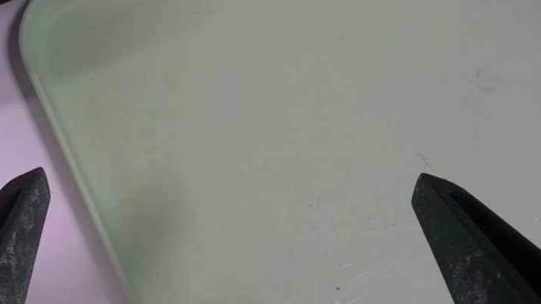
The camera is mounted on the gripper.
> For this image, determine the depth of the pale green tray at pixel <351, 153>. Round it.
approximately 10 inches
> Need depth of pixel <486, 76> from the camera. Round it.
approximately 11 inches
